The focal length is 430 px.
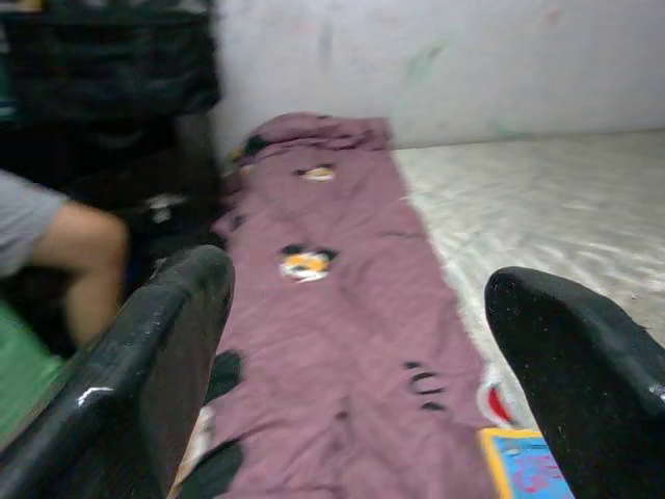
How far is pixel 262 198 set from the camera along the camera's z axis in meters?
1.08

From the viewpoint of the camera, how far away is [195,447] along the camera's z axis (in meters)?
0.52

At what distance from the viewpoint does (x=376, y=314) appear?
0.67 metres

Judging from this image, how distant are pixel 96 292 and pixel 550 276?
39.21 inches

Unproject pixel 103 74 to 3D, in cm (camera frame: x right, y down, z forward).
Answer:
(-50.2, -38.2, 92.0)

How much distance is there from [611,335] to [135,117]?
3.546 ft

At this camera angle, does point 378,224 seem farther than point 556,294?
Yes

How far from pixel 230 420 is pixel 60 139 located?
0.85m

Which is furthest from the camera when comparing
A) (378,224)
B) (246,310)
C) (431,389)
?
(378,224)

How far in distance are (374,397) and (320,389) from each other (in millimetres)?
72

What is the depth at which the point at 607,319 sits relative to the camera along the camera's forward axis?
6.7 centimetres

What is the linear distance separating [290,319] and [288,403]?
0.561 feet

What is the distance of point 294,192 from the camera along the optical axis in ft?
3.61

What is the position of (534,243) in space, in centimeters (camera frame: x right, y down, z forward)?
(41.7, -1.1, 87.0)

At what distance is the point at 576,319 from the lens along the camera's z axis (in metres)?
0.07

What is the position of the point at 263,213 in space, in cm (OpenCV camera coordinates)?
(-16.6, -8.4, 100.4)

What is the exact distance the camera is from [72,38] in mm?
888

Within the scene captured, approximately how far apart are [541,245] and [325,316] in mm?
490

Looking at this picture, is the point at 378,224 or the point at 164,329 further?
the point at 378,224

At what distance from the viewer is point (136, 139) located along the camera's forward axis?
1.00 m

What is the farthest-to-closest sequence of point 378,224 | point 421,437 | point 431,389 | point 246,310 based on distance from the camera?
point 378,224, point 246,310, point 431,389, point 421,437

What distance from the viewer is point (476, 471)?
1.426 ft

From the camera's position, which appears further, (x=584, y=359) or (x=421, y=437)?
(x=421, y=437)
